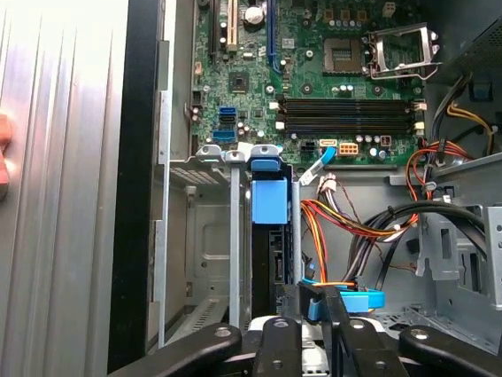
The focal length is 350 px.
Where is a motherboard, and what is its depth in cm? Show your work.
Pixel: (313, 42)
Edge pixels: (194, 61), (429, 61)
Size in the image = 429 − 194 = 235 px
Real size ≈ 24.8 cm
Distance from the camera = focal length × real size ÷ size in the image = 350 × 24.8 ÷ 235 = 36.9 cm
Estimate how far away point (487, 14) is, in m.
0.282
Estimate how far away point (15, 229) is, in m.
0.358
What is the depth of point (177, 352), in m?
0.095
